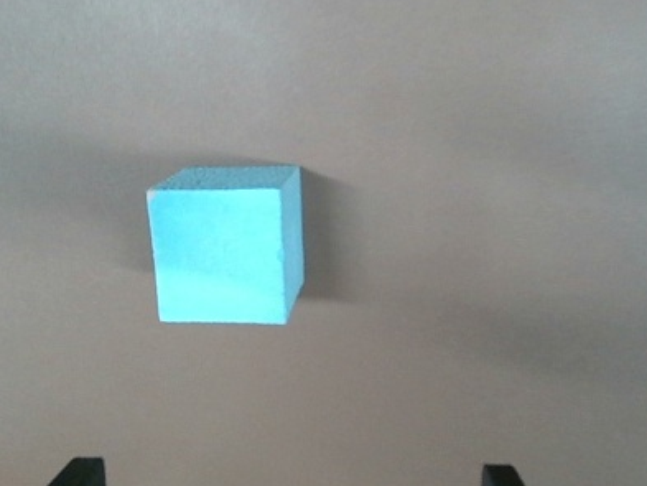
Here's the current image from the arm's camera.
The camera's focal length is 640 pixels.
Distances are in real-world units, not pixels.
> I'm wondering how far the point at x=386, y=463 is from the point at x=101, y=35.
11.0 in
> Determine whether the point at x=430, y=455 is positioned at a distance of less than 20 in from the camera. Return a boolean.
True
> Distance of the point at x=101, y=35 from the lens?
12.5 in
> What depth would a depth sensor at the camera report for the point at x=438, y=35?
12.0 in
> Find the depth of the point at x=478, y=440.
14.2 in
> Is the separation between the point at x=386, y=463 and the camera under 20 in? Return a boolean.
True
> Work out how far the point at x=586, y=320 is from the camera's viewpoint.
13.2 in
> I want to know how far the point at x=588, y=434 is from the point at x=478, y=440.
2.4 in
